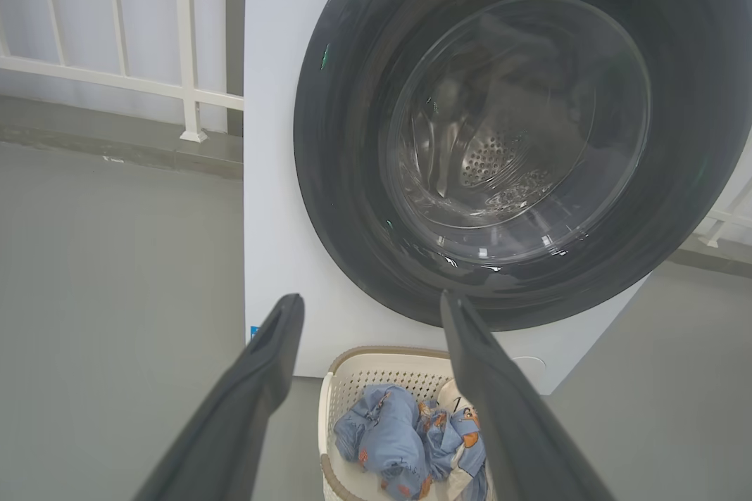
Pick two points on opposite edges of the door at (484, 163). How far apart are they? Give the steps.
Physical size ≈ 47.1 cm
Edge pixels: (294, 163), (736, 163)
Apparent size = 736 - 294 = 442 px
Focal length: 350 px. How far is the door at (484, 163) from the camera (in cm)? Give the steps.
Distance = focal length * physical size / apparent size = 350 * 47.1 / 442 = 37.3 cm
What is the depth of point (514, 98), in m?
0.395
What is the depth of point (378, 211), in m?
0.412
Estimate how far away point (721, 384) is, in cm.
83.2
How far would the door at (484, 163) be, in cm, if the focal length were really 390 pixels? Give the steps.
Distance = focal length * physical size / apparent size = 390 * 47.1 / 442 = 41.6 cm
